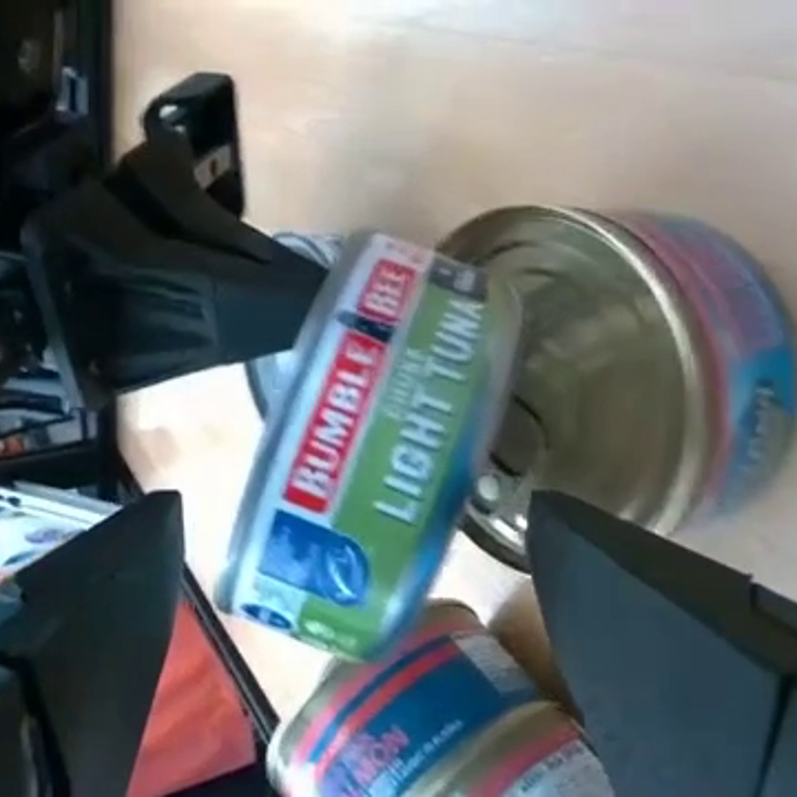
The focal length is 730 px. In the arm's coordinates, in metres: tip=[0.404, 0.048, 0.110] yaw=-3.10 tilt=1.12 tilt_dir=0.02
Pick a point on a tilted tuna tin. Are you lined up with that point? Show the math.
Tilted tuna tin: at (373, 446)
Spot straight below the gripper: (451, 503)
Error right in the image ~ -0.011 m
Error up in the image ~ 0.008 m
Image right, in the arm's axes = (cos(yaw), sin(yaw)) = (cos(-3.10), sin(-3.10)) = (-0.999, -0.042)
Image up, in the arm's axes = (-sin(yaw), cos(yaw)) = (0.042, -0.999)
Move = error right * image right + error up * image up = -0.011 * (-0.999, -0.042) + 0.008 * (0.042, -0.999) = (0.011, -0.008) m
Goal = tip + move = (0.404, 0.048) + (0.011, -0.008) = (0.415, 0.040) m
Distance to move = sqrt(0.011**2 + (-0.008)**2) = 0.014 m
Lined up (within 0.02 m)? 0.014 < 0.02, so yes
